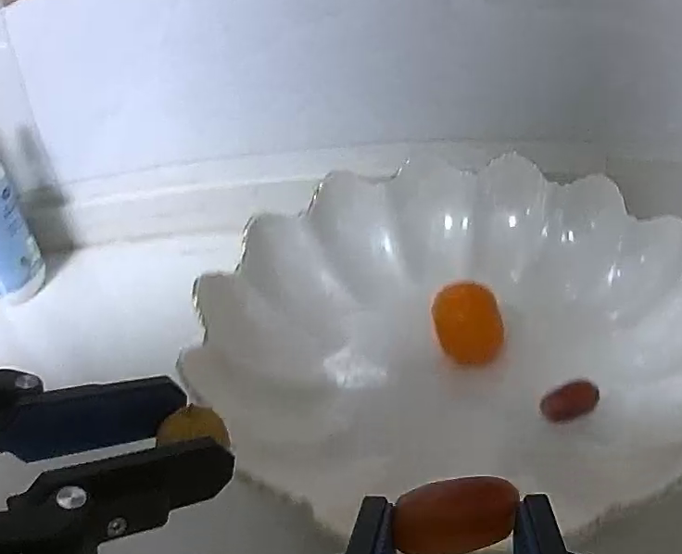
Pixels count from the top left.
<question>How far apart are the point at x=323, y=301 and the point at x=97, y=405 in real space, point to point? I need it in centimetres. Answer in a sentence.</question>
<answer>That's roughly 22.4 cm.</answer>
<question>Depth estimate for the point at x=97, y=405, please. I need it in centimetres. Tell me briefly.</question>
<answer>14.8 cm.</answer>
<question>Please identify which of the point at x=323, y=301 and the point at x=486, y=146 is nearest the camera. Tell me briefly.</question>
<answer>The point at x=323, y=301.</answer>
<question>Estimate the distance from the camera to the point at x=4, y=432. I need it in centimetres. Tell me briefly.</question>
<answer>Estimated at 13.0 cm.</answer>
